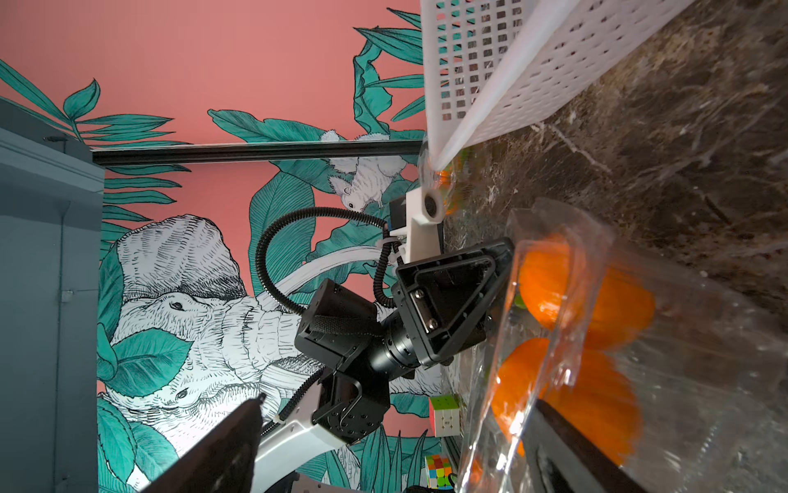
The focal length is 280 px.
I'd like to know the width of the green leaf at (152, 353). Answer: ~0.175 m
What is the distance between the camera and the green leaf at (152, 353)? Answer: ~0.762 m
